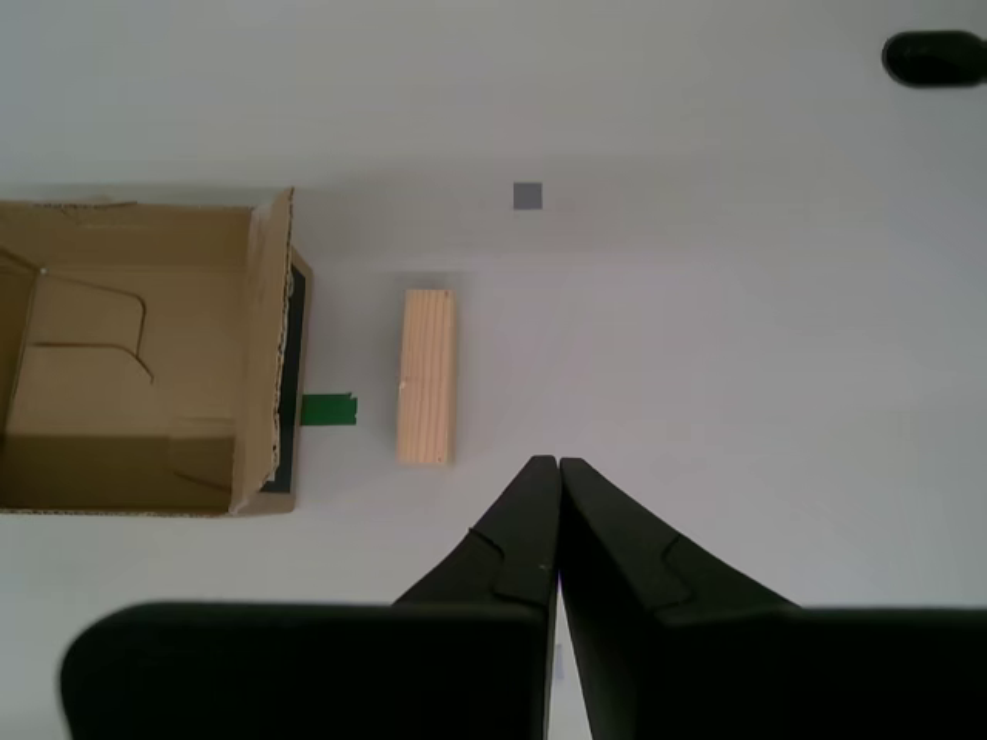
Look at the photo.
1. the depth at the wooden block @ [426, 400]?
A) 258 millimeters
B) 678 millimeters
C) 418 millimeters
C
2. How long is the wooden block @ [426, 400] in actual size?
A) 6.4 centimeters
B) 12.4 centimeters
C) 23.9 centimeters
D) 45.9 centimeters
B
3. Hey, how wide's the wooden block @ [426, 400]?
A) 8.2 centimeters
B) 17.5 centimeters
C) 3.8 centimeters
C
